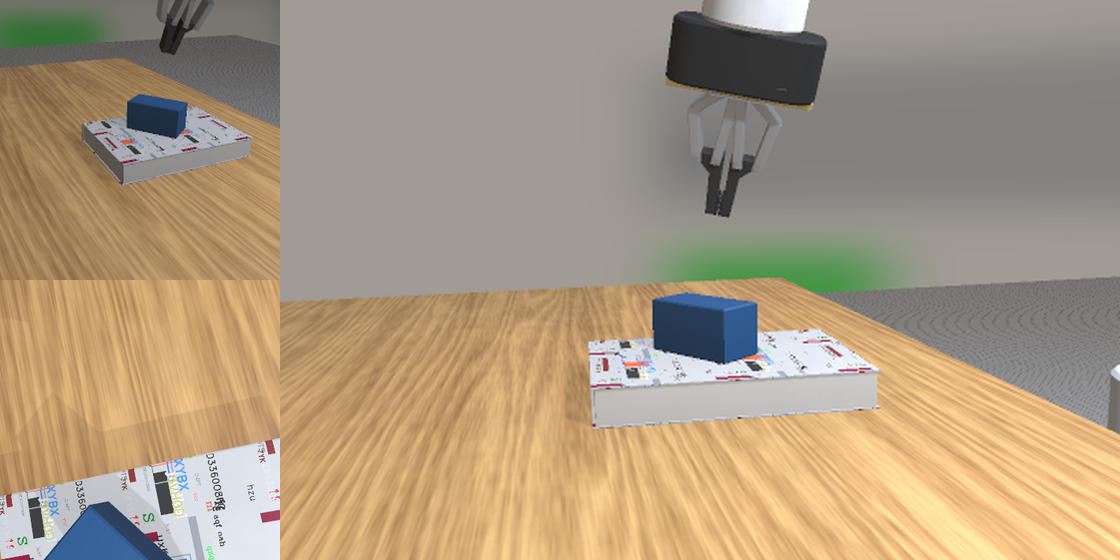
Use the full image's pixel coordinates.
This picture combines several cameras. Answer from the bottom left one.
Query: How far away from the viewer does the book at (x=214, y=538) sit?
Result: About 20.6 cm.
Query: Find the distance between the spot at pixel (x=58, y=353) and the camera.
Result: Roughly 27.8 cm.
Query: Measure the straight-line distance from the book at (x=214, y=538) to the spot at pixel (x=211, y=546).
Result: 0.5 cm
